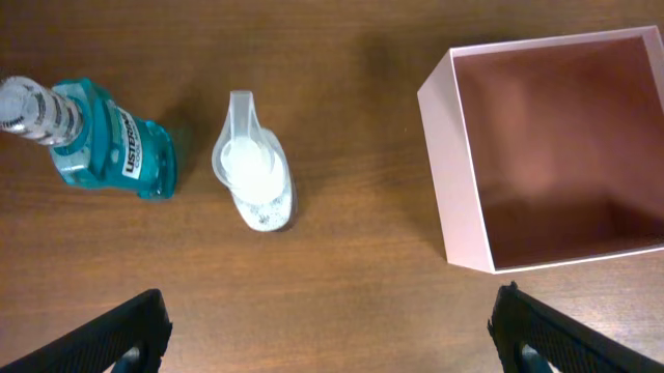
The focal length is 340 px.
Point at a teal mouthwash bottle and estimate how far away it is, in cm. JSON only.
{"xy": [111, 146], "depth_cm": 23.5}
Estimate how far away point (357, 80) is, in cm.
37.6
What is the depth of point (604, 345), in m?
0.06
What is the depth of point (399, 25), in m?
0.39
